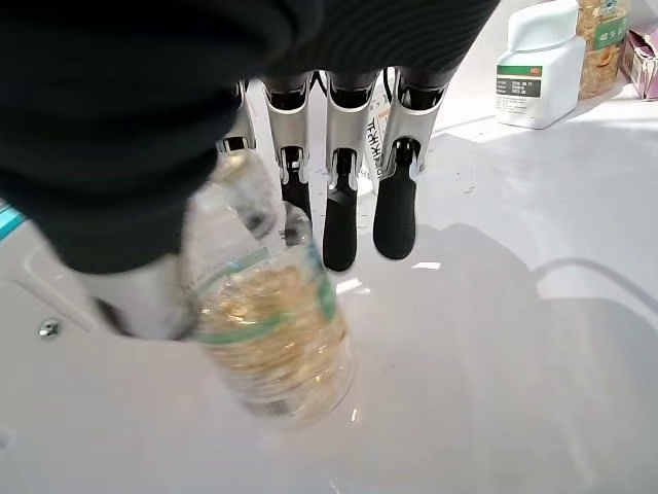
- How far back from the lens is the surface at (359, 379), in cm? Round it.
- 13 cm
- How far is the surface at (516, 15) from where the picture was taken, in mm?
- 202 mm
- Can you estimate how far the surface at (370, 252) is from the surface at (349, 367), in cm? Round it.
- 7 cm
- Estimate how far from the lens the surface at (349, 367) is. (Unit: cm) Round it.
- 13 cm
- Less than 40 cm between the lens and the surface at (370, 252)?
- yep
